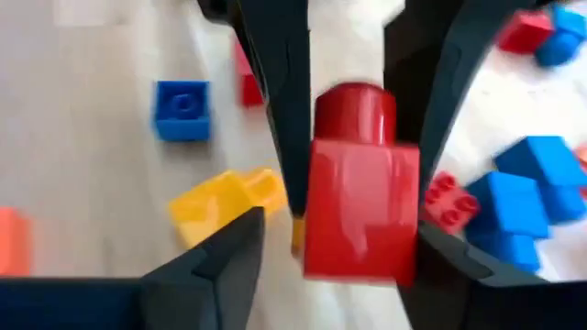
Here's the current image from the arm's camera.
Is the claim 'the blue brick @ (x=182, y=106) is nearer the camera than the red single-stud block @ (x=528, y=28)' true?
yes
Picture a shutter sliding up over the image from the bottom. Which gets covered first: the red single-stud block @ (x=528, y=28) or the blue brick @ (x=182, y=106)?
the blue brick
After applying np.flipud to the image, which would appear higher, the blue brick @ (x=182, y=106) or the yellow block @ (x=215, y=203)?
the yellow block
Which would a lidar pulse from the camera bounce back from later: the red single-stud block @ (x=528, y=28) or the blue brick @ (x=182, y=106)?
the red single-stud block
If the yellow block @ (x=215, y=203) were slid straight toward the red single-stud block @ (x=528, y=28), would it move right or left across the image?
right
Judged from the camera's view, is the sentence 'the red single-stud block @ (x=528, y=28) is not on the gripper's right' false or true?
false
